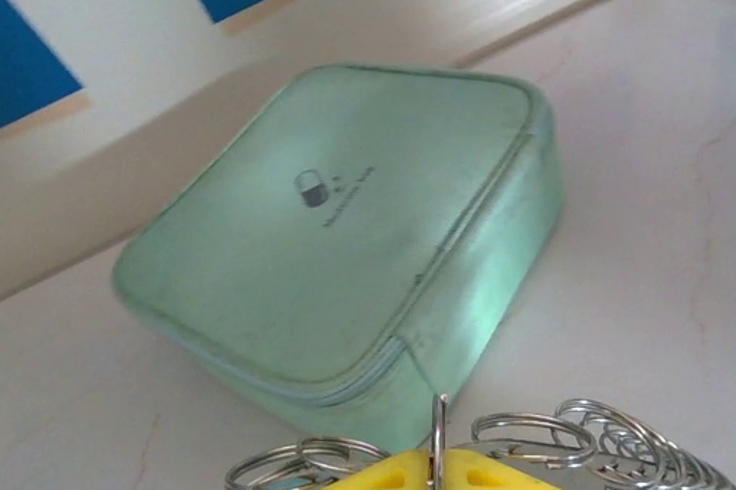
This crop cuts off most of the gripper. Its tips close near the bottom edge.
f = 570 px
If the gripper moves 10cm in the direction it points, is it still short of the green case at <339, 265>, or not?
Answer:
yes
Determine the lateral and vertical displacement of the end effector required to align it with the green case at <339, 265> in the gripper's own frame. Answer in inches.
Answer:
You'd move 2.1in left and 2.5in down.
